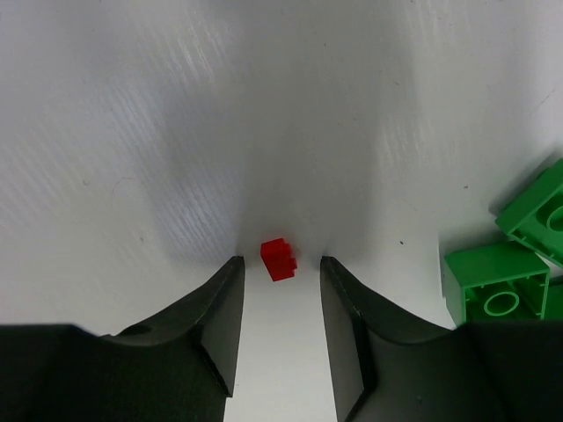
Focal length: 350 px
1. When the small green plastic brick at pixel <499, 280> is pulled away from the red lego at pixel <276, 254>, which side of the small green plastic brick at pixel <499, 280> goes first, left or right?
Options: left | right
right
2. Which side of the small green plastic brick at pixel <499, 280>, right or left in the camera view, faces away from the red lego at pixel <276, 254>?
Options: right | left
right
